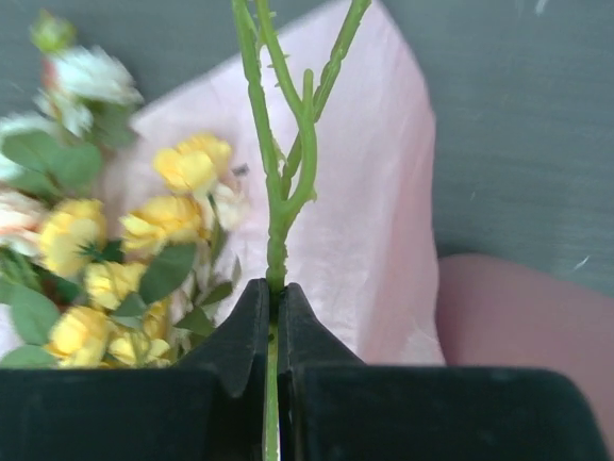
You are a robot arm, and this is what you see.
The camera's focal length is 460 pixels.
The image puts the spot at (x=591, y=165) at a depth of 37.9 cm.
Between the spot at (x=59, y=394) and the spot at (x=151, y=317), the one lying at greater depth is the spot at (x=151, y=317).
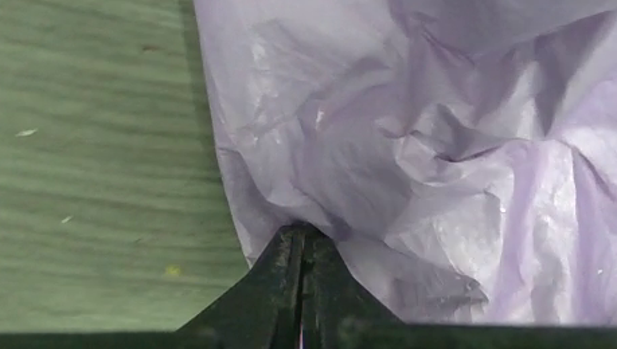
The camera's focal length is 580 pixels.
The image puts the spot at (x=161, y=179) at a depth of 13.5 cm.
